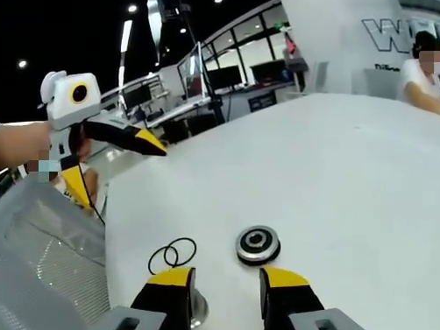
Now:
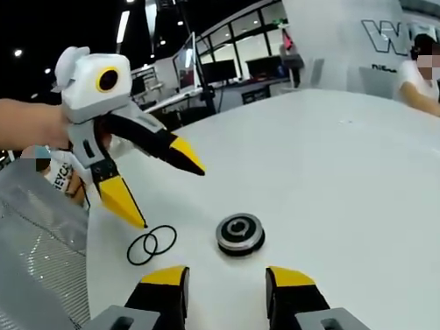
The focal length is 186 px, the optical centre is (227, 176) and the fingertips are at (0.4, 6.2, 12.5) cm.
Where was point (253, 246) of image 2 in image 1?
[269, 256]
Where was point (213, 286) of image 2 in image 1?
[230, 294]
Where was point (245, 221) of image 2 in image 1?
[263, 233]
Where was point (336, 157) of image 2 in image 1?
[344, 164]
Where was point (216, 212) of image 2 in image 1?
[232, 223]
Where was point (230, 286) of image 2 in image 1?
[248, 293]
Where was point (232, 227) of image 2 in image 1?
[250, 239]
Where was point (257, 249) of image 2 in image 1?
[273, 258]
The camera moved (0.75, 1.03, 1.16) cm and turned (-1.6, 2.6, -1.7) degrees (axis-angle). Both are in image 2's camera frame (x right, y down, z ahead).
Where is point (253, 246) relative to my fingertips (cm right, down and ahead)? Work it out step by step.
Match in image 1: (269, 256)
Lens distortion: small
Corrected for the turn = (269, 256) rotated by (1.6, -2.6, 1.7) degrees = (258, 250)
Shift in x = 258 - 253 = 5 px, too small to triangulate
Depth: about 14.5 cm
Right of the camera: about 2.1 cm
Down from the camera: about 5.8 cm
Offset = (right, down, depth) - fingertips = (2.1, 5.8, 14.5) - (0.4, 6.2, 12.5) = (1.7, -0.4, 2.0) cm
Between the fingers? no
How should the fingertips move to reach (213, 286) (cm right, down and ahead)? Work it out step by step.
Match in image 1: (230, 294)
Lens distortion: too large to triangulate
Depth: about 13.3 cm
Right of the camera: about -1.2 cm
Down from the camera: about 9.0 cm
Offset = (right, down, depth) - fingertips = (-1.2, 9.0, 13.3) - (0.4, 6.2, 12.5) = (-1.6, 2.8, 0.8) cm
Between the fingers? no
